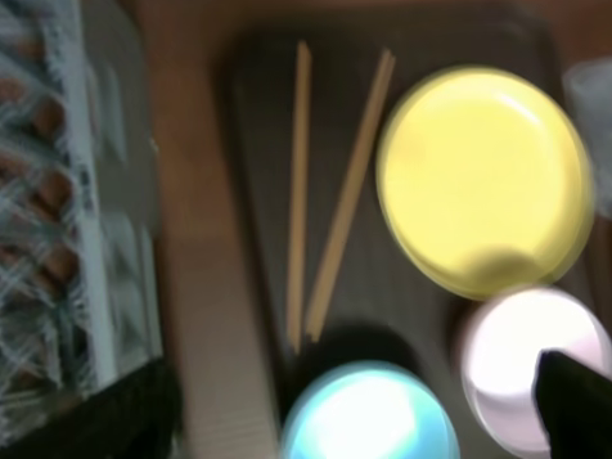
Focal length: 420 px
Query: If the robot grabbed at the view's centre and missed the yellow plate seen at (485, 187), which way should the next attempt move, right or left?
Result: right
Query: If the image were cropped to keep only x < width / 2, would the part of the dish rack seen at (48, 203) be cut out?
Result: no
